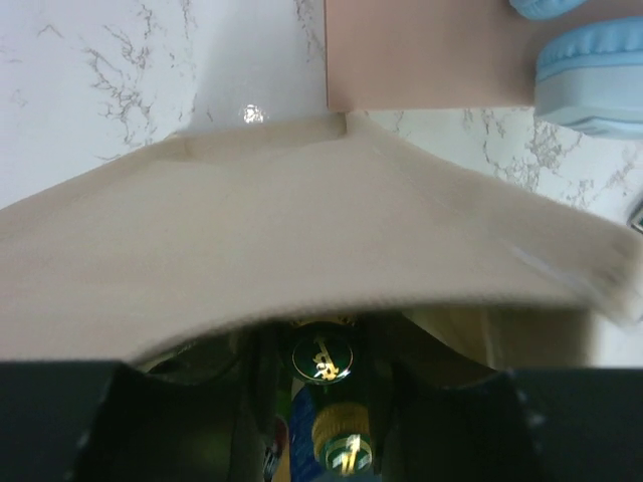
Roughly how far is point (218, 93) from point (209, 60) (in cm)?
2.2

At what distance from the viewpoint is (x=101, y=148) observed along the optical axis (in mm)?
291

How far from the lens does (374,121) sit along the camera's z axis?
0.943 ft

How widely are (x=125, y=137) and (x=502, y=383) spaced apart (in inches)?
12.48

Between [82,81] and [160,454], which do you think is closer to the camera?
[160,454]

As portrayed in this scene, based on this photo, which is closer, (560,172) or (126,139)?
(126,139)

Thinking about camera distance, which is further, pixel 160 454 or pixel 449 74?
pixel 449 74

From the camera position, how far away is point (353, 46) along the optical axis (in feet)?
0.818

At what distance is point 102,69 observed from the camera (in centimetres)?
27.2

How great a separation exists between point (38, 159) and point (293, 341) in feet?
0.930

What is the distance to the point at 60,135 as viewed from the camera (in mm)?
287

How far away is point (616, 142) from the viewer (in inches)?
11.95

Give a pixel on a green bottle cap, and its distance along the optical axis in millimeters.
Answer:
(322,355), 124 millimeters

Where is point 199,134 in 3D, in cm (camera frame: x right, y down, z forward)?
(-9.4, -8.0, 28.9)

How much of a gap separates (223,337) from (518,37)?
0.880ft

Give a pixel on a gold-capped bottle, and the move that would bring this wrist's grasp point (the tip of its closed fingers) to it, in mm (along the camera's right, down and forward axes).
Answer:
(342, 442), offset (8, 60, 5)

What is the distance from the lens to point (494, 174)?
0.310 meters

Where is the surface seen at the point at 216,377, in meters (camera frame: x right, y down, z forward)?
(-0.019, 0.023, 0.066)

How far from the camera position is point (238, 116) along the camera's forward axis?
28.6 cm
